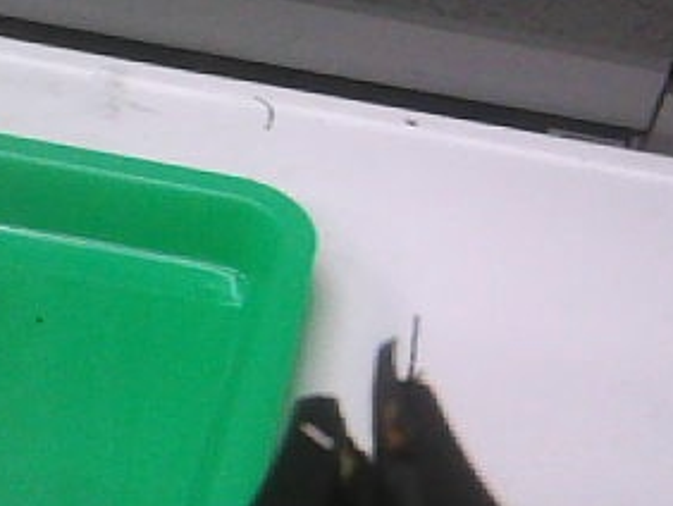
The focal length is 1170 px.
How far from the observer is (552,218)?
1.726 feet

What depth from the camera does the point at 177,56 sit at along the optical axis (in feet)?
1.93

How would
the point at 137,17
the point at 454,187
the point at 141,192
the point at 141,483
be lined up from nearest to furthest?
the point at 141,483, the point at 141,192, the point at 454,187, the point at 137,17

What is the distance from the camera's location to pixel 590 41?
53.4 centimetres

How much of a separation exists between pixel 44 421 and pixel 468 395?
15.1 cm

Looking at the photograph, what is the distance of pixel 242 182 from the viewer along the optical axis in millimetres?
464

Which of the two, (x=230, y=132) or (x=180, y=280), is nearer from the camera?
(x=180, y=280)

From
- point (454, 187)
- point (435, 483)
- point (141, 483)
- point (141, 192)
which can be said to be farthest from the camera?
point (454, 187)

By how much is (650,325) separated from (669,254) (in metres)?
0.05

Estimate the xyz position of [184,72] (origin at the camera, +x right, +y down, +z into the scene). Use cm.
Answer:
(-7.5, -8.9, 57.8)

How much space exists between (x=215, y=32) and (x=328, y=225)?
0.13 m

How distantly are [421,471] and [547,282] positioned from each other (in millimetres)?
404

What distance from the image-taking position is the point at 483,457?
16.29 inches

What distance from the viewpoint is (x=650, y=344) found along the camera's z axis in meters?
0.47

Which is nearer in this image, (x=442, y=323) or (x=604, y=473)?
(x=604, y=473)

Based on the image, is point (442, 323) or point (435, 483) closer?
point (435, 483)

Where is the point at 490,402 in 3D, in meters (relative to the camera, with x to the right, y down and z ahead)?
(0.056, 0.054, 0.435)

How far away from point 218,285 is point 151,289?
2.6 centimetres

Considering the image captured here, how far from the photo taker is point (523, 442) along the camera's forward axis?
16.59 inches

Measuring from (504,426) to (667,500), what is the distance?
0.06 metres

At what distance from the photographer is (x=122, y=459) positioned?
0.39 metres

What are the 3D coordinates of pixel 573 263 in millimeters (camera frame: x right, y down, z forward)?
(102, 4, 504)

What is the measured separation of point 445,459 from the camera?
98 millimetres
